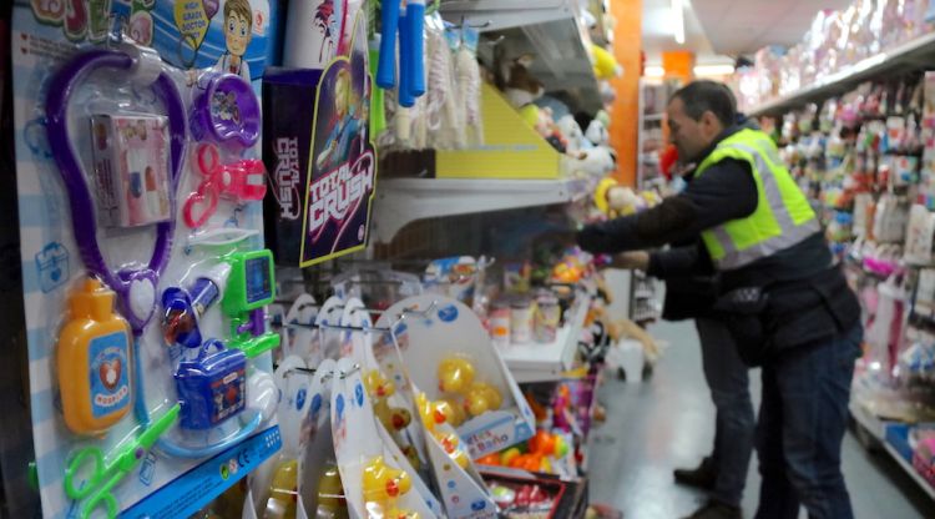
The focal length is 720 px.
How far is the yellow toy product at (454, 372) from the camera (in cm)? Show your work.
Endpoints: (437, 374), (476, 374)
Real size: about 7.5 cm
Size in pixels = 476 - 437 = 39 px
Distance = focal length * real size / size in pixels = 720 * 7.5 / 39 = 138.5 cm
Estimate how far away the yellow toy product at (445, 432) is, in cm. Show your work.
Endpoints: (417, 392), (467, 469)
Real size: about 15.1 cm
Size in pixels = sqrt((467 - 417)^2 + (469 - 392)^2) = 92 px
Distance = focal length * real size / size in pixels = 720 * 15.1 / 92 = 118.2 cm
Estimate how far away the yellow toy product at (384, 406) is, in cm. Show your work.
Endpoints: (369, 370), (402, 429)
Real size: about 10.5 cm
Size in pixels = sqrt((402 - 369)^2 + (429 - 370)^2) = 68 px
Distance = focal length * real size / size in pixels = 720 * 10.5 / 68 = 111.2 cm
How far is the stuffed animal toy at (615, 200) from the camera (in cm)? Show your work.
Endpoints: (597, 183), (641, 207)
Real size: about 24.0 cm
Size in pixels = sqrt((641 - 597)^2 + (207 - 183)^2) = 50 px
Distance = focal length * real size / size in pixels = 720 * 24.0 / 50 = 345.6 cm
